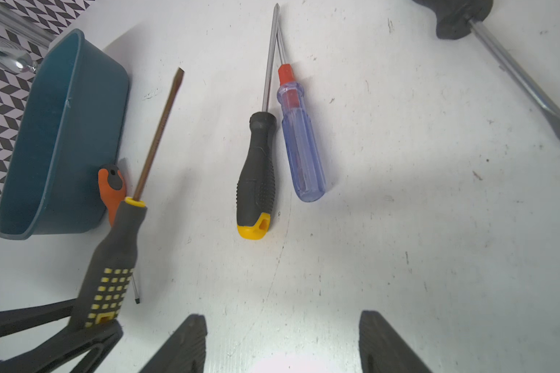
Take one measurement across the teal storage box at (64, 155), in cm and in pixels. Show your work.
True span ≈ 20.8 cm
Opposite edges: (45, 233), (92, 45)
Span in the image = √((92 − 45)² + (233 − 45)²) = 194 px
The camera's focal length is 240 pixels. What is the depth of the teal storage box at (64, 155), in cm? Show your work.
Distance from the camera = focal length × true span ÷ span in the image = 240 × 20.8 ÷ 194 = 25.7 cm
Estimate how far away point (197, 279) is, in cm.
20.1
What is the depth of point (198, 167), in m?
0.23
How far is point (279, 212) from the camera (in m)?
0.17
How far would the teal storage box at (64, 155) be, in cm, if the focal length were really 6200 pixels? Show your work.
Distance from the camera = focal length × true span ÷ span in the image = 6200 × 20.8 ÷ 194 = 664.7 cm
